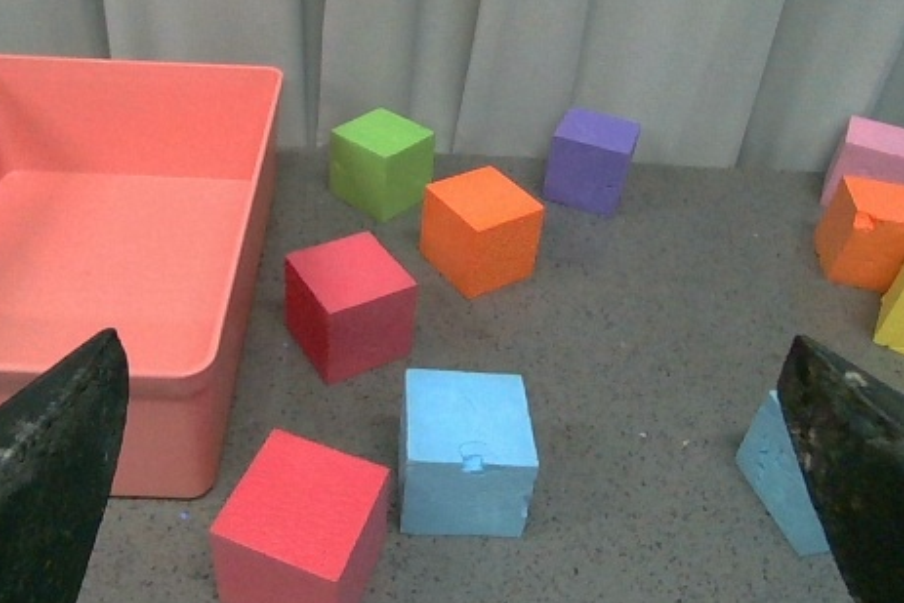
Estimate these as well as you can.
Depth-wise, along the approach, the nicked blue block seen at (764, 455) lies in front of the fingers by 0.22 m.
Depth aside, aligning with the nicked blue block seen at (764, 455) needs a move of 0.20 m right and 0.25 m down.
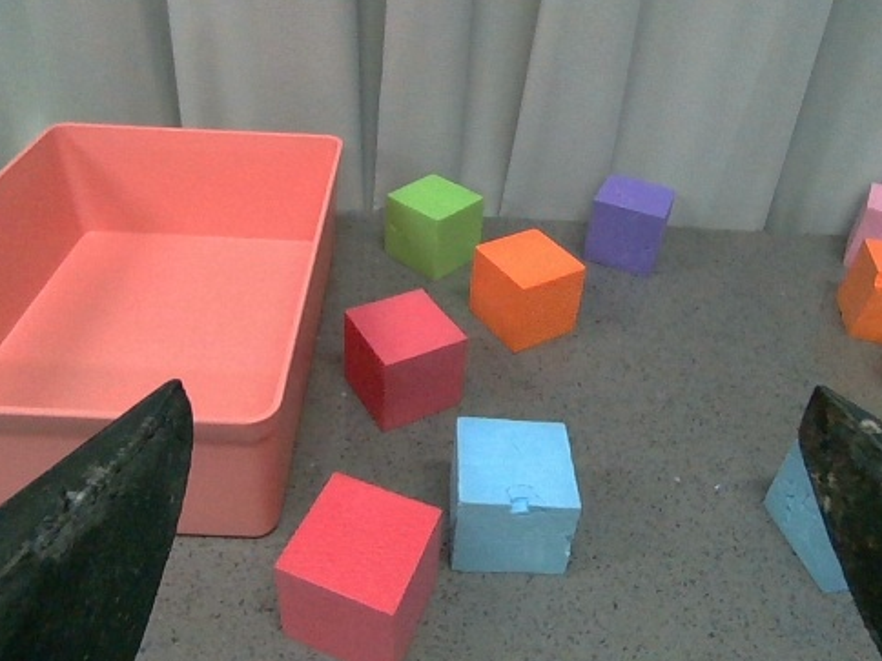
Depth-wise, along the approach, the nicked blue block seen at (791, 501) lies in front of the fingers by 0.21 m.
Depth aside, aligning with the nicked blue block seen at (791, 501) needs a move of 0.20 m right and 0.25 m down.
